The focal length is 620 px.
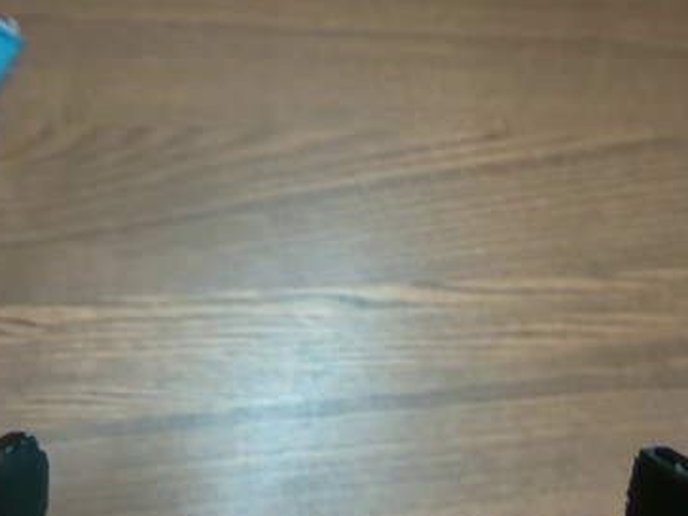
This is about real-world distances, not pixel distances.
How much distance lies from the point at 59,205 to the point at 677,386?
43.9cm

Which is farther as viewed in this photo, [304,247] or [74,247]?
[304,247]

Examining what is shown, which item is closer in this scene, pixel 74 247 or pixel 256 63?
pixel 74 247

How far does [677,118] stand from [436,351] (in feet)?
1.055

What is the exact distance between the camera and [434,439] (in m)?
0.387

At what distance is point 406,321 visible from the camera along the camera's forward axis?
41.0 cm

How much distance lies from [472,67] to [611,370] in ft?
0.847

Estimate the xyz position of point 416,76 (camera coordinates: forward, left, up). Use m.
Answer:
(0.484, -0.057, 0.143)

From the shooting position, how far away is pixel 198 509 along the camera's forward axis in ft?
1.124

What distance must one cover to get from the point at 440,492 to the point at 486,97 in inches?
11.83

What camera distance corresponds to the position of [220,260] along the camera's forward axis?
395 millimetres

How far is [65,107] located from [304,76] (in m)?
0.168

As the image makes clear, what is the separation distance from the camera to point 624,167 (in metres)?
0.501

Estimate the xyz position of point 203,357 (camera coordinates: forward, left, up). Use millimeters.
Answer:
(372, 85, -60)

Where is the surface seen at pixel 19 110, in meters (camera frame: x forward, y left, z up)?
(0.398, 0.212, 0.096)

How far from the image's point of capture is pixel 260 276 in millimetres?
398

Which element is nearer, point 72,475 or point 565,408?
point 72,475

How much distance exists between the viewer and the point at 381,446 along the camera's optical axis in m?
0.378

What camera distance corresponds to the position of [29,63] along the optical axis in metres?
0.412

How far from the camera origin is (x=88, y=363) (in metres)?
0.355

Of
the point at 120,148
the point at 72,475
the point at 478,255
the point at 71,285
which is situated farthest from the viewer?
the point at 478,255

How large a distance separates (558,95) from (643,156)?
87 millimetres

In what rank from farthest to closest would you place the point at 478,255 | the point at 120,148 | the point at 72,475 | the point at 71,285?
the point at 478,255
the point at 120,148
the point at 71,285
the point at 72,475
